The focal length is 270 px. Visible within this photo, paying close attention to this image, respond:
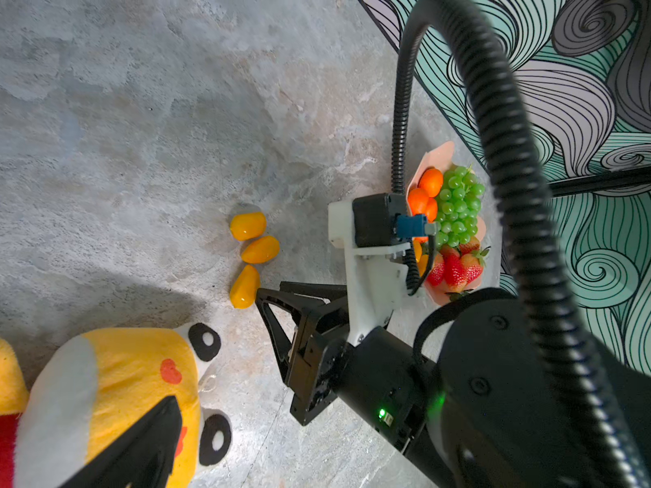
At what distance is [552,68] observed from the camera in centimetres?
52.2

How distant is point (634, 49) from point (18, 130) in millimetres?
784

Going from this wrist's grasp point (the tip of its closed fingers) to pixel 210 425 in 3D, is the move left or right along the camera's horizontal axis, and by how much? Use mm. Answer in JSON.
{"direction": "left", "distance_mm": 76}

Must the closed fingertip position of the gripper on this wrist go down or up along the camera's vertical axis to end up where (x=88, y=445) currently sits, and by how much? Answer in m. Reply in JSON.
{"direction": "down", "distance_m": 0.040}

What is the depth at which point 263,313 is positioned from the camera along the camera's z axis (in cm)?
23.9

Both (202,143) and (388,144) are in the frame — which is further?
(388,144)

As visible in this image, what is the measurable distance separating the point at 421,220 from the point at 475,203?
362 mm

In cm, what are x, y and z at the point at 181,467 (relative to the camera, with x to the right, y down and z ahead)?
(-8.7, 12.6, 15.8)

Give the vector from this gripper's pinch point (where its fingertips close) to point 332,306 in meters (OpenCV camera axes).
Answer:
(0.010, -0.011, 0.102)

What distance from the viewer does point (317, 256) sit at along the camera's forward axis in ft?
1.106

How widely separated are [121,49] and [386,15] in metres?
0.428

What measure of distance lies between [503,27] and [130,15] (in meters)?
0.539

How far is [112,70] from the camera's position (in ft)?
0.678

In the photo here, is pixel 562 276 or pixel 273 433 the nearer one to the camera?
pixel 562 276

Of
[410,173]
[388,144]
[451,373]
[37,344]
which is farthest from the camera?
[410,173]

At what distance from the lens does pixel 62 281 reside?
179mm

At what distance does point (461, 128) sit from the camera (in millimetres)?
682

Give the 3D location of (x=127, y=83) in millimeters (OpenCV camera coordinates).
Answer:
(-158, -120, 213)

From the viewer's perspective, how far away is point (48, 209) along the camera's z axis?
17.7 centimetres

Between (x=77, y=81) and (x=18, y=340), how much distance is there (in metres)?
0.170

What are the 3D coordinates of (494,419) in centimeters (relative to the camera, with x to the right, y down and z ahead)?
(5.5, 5.4, 9.1)

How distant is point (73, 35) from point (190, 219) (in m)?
0.143

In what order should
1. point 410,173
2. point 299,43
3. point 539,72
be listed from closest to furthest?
point 299,43 < point 410,173 < point 539,72

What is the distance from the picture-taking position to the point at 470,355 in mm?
104

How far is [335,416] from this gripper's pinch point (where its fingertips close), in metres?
0.293

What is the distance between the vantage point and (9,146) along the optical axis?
0.546 ft
